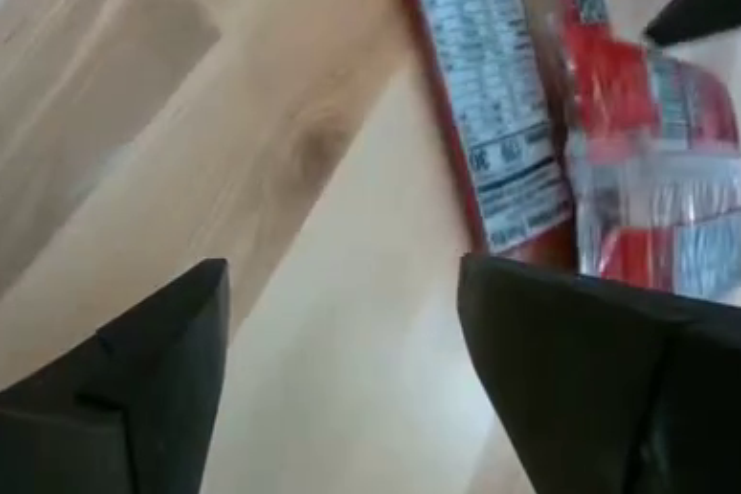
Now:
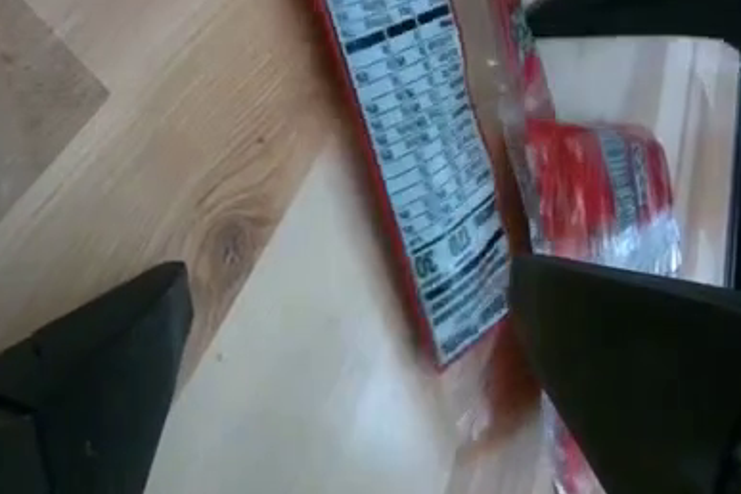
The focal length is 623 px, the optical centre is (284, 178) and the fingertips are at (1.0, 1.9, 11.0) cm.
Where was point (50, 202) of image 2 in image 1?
[180, 112]
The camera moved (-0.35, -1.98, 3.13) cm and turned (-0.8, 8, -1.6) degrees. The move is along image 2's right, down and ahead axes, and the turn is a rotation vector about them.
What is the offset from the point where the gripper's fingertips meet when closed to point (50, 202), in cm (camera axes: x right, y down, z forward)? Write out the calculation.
Same point in image 1: (180, 112)
Lens distortion: small
Corrected for the turn = (180, 112) rotated by (0.8, -8, 1.6) degrees = (90, 97)
Shift in y = 97 - 202 = -105 px
Pixels from centre = 97 - 178 = -81 px
Depth = (focal length * move down - pixels from centre * move ahead) / shift = (623 * (-1.98) - (-81) * 3.13) / (-105) = (-1233.54 - (-253.53)) / (-105) = -980.01 / (-105) = 9.3 cm
Right of the camera = (x - centre x) * depth / focal length = (50 - 284) * 9.3 / 623 = -3.5 cm
Down from the camera = (y - centre y) * depth / focal length = (202 - 178) * 9.3 / 623 = 0.4 cm
Offset = (right, down, depth) - fingertips = (-3.5, 0.4, 9.3) - (1.0, 1.9, 11.0) = (-4.5, -1.5, -1.7) cm
If I closed now, would that point be between the fingertips? no
